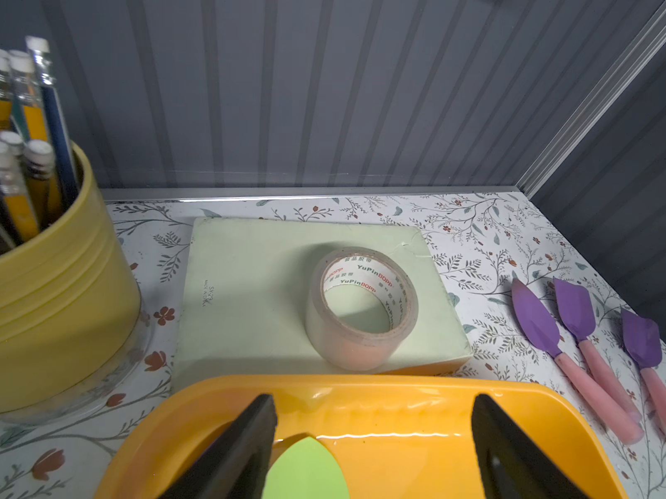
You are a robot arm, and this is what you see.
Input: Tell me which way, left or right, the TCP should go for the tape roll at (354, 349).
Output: Left!
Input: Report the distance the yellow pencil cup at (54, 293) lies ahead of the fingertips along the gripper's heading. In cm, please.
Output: 4.7 centimeters along the approach axis.
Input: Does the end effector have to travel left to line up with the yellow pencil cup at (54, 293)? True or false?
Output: True.
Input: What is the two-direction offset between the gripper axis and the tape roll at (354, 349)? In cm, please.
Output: Go 1.4 centimeters to the left and 7.7 centimeters down.
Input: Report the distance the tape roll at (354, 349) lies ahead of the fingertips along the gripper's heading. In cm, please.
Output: Estimated 10.1 centimeters.
